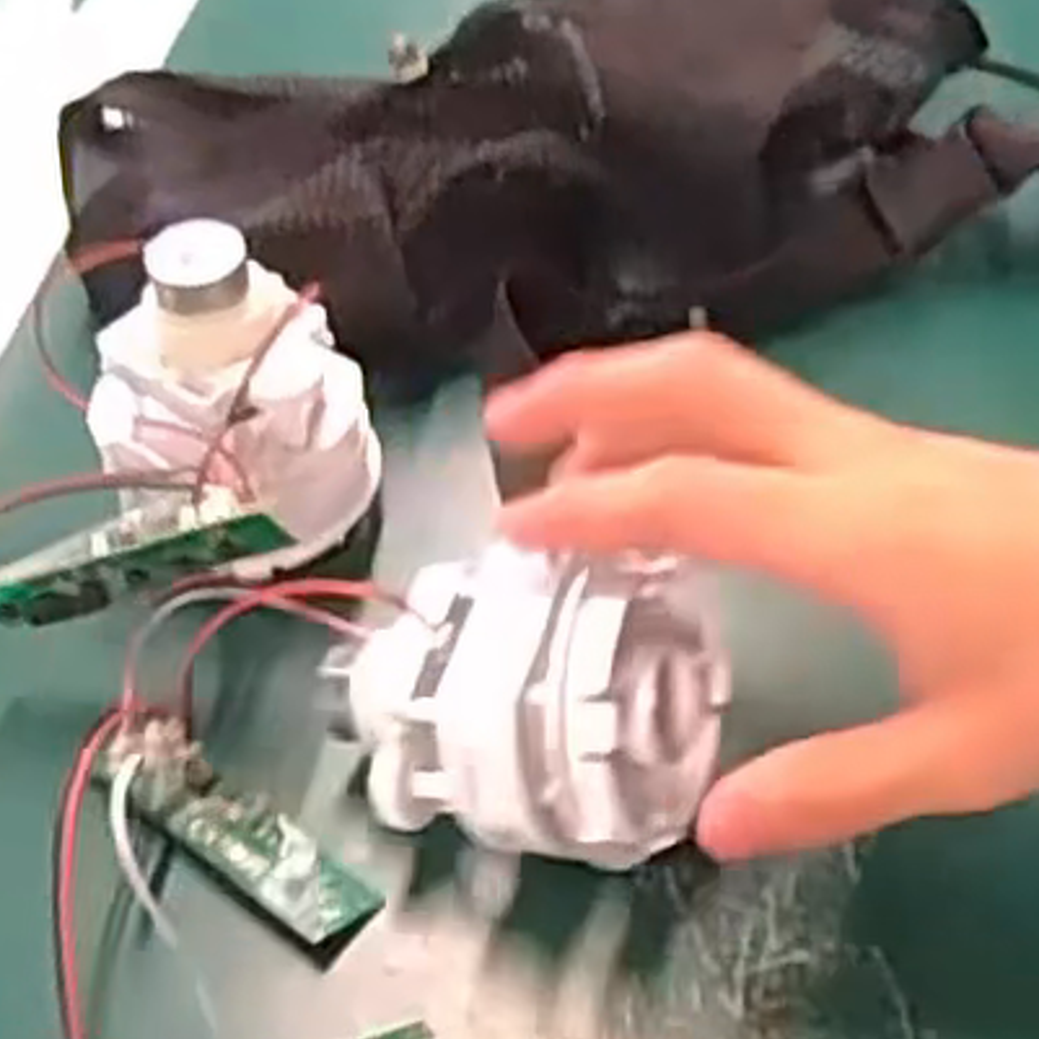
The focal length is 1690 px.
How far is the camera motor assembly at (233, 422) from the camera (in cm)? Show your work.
Opposite edges: (235, 226), (235, 578)
True span ≈ 8.8 cm
Apparent span = 578 - 226 = 352 px
Distance = focal length · true span / apparent span = 1690 · 8.8 / 352 = 42.3 cm
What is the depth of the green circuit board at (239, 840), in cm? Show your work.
Opposite edges: (114, 738), (358, 935)
True span ≈ 7.2 cm
Apparent span = √((358 - 114)² + (935 - 738)²) = 314 px
Distance = focal length · true span / apparent span = 1690 · 7.2 / 314 = 38.8 cm
